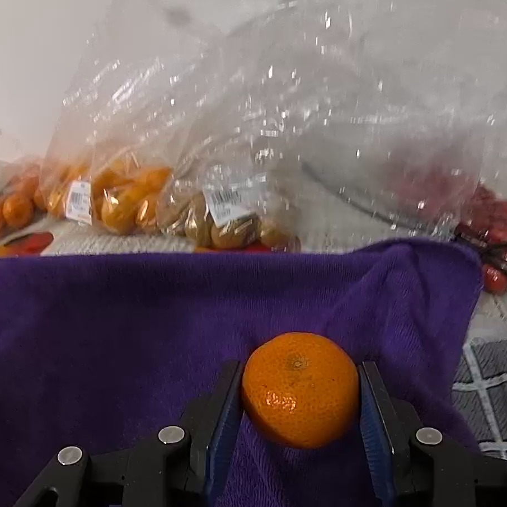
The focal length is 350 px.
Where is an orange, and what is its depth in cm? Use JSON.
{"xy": [301, 382], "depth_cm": 10.0}
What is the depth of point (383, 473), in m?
0.070
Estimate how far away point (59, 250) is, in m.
0.259
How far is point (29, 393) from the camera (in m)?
0.154
